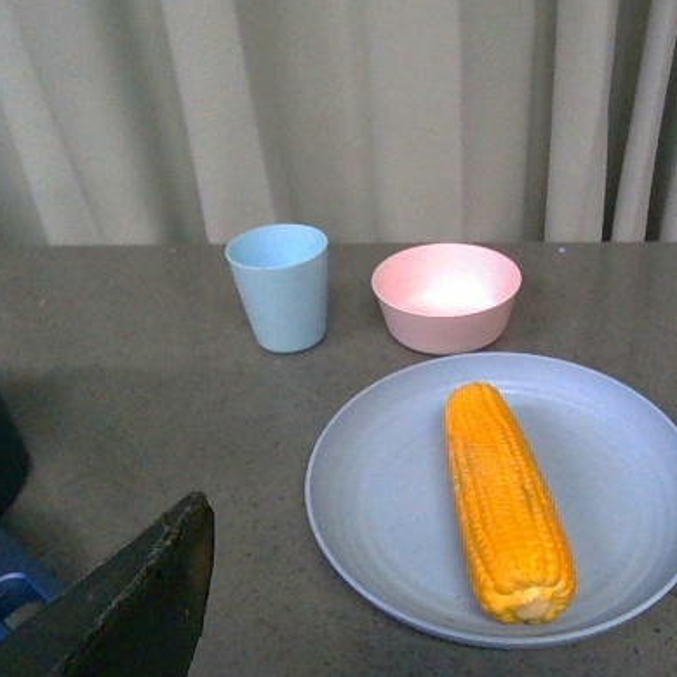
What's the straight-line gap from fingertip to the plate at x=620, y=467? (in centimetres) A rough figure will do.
34 cm.
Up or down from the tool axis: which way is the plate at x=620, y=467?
Down.
